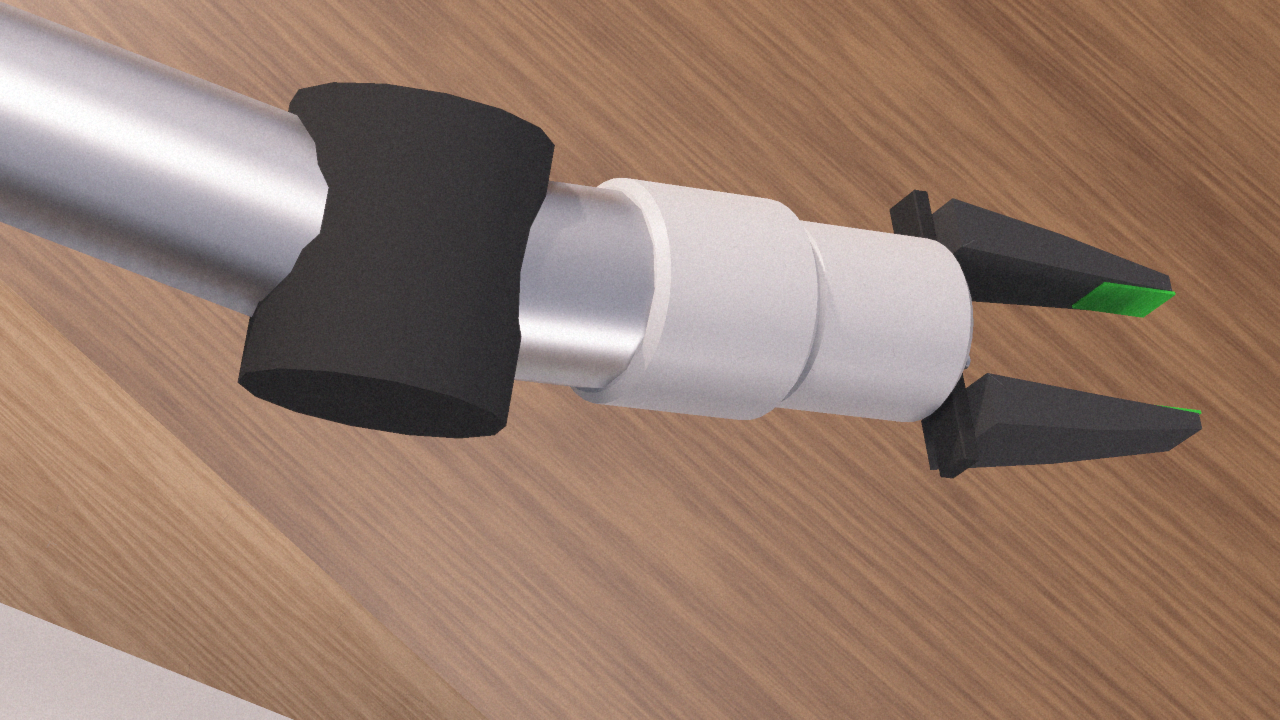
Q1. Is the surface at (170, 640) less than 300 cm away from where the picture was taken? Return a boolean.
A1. True

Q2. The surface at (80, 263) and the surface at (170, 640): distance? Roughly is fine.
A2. 83 cm

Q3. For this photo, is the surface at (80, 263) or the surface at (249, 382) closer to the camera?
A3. The surface at (249, 382)

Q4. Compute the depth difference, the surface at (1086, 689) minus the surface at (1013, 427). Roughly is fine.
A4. 106 cm

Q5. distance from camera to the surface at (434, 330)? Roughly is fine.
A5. 125 cm

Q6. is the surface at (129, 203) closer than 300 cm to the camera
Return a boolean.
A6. True

